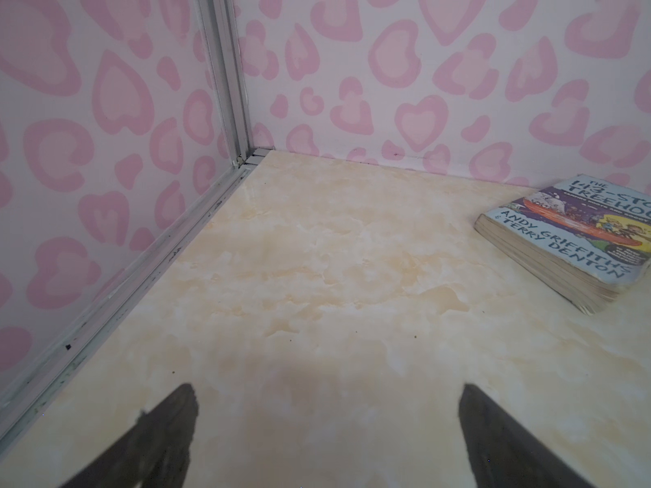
Point (x=472, y=400) is how far from the camera?
A. 16.4 centimetres
B. 8.8 centimetres
B
Point (x=220, y=92) or point (x=612, y=216): which one is farther away from the camera?
A. point (x=612, y=216)
B. point (x=220, y=92)
B
Tell me: point (x=374, y=458) or point (x=524, y=37), which is nearer the camera?
A. point (x=374, y=458)
B. point (x=524, y=37)
A
